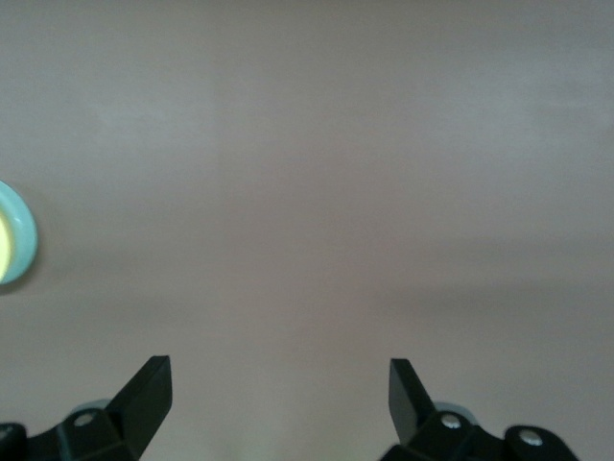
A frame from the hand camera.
1. Guess how far point (5,119) is from the lens. Measure in cm.
55.8 cm
2. Depth to point (126,232), please. Measure in cm.
58.3 cm
3. What distance separates point (27,107) from the camera? Measure in cm.
55.3 cm
